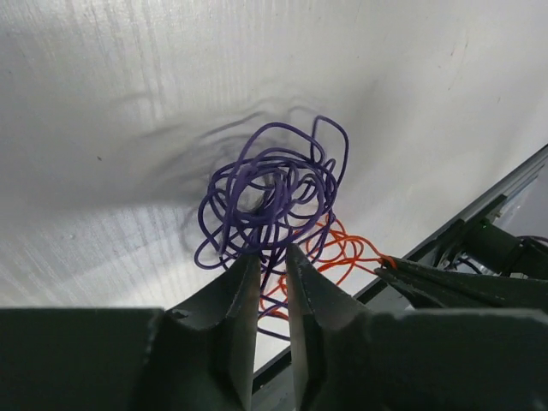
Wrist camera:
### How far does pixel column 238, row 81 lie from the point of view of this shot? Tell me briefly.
The range from the camera to pixel column 238, row 81 is 12.2cm.

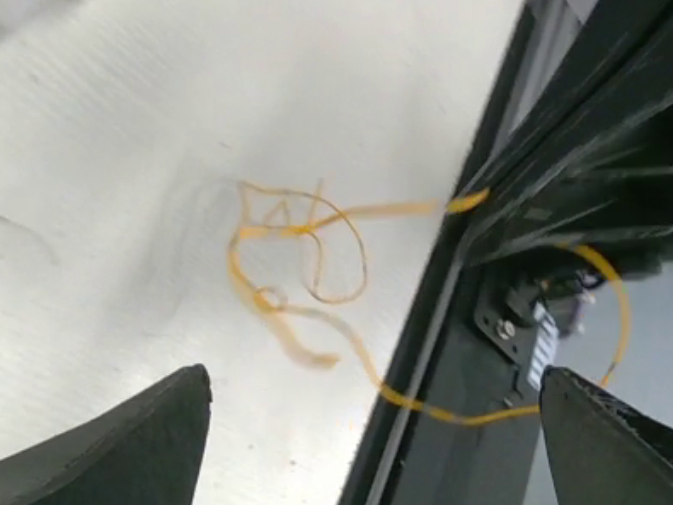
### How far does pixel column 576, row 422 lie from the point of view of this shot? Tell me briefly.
The range from the camera to pixel column 576, row 422 is 12.0cm.

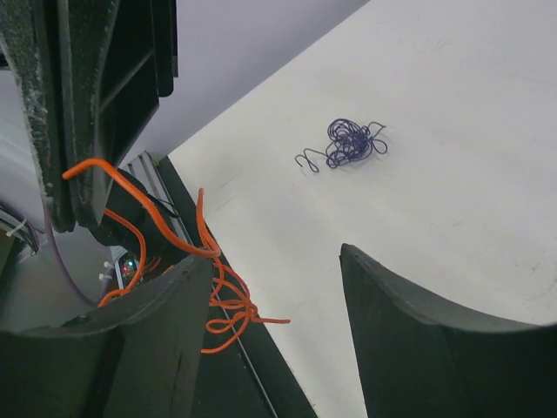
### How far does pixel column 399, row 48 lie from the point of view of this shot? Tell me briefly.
The range from the camera to pixel column 399, row 48 is 58.3cm.

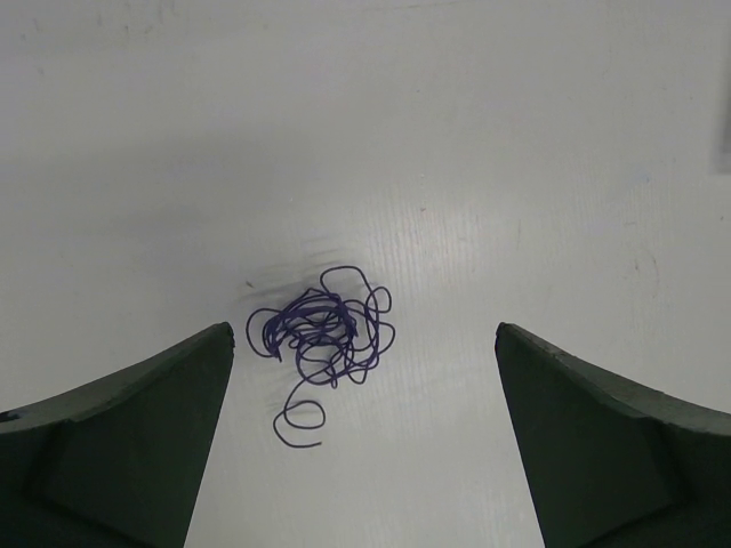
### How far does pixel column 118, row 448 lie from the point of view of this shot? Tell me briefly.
The range from the camera to pixel column 118, row 448 is 8.1cm.

